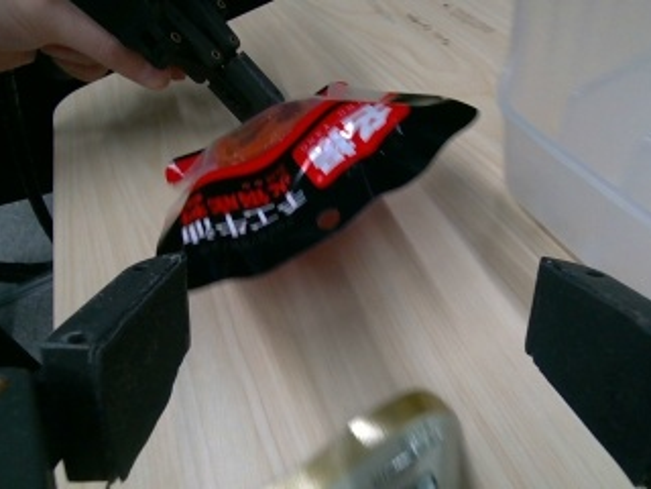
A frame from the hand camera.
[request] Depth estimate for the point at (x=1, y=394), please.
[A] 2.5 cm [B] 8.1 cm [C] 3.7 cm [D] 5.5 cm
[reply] D
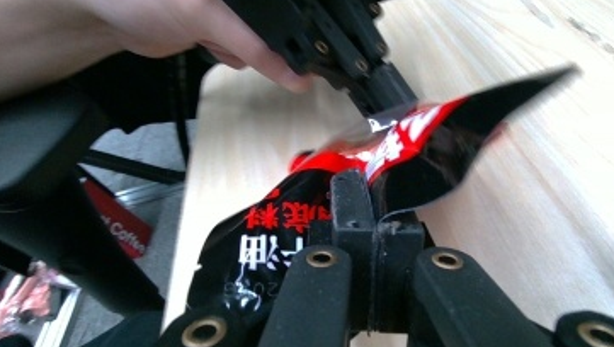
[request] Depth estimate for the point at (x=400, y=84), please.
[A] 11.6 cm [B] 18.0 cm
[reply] B
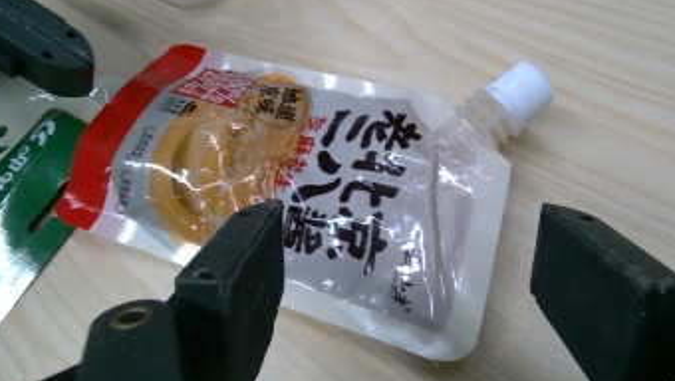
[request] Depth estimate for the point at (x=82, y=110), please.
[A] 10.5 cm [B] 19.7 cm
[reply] B
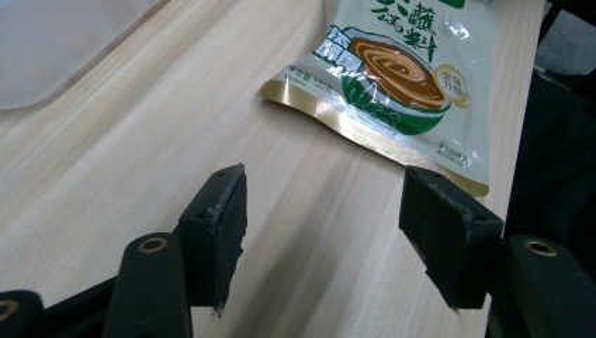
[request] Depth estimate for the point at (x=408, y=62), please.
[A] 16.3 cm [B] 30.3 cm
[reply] A
